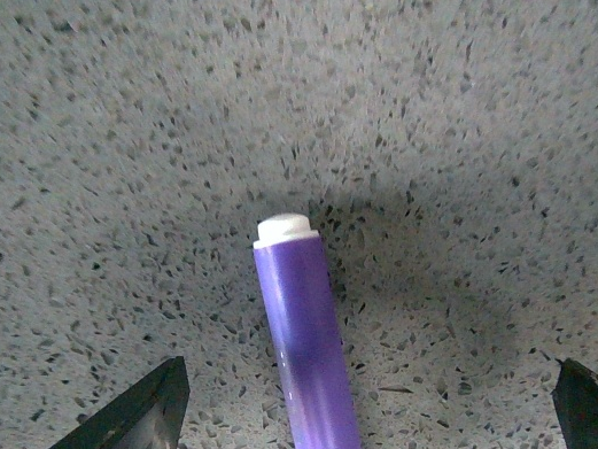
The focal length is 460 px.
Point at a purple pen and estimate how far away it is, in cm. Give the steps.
Position in the image: (287, 250)
Edge pixels: (284, 391), (347, 378)
Span in the image = sqrt((347 - 284)^2 + (391 - 378)^2) = 64 px
Physical span: about 1.5 cm
Distance = focal length * physical span / span in the image = 460 * 1.5 / 64 = 10.8 cm
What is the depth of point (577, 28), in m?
0.111
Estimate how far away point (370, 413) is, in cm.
11.4
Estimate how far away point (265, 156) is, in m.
0.110
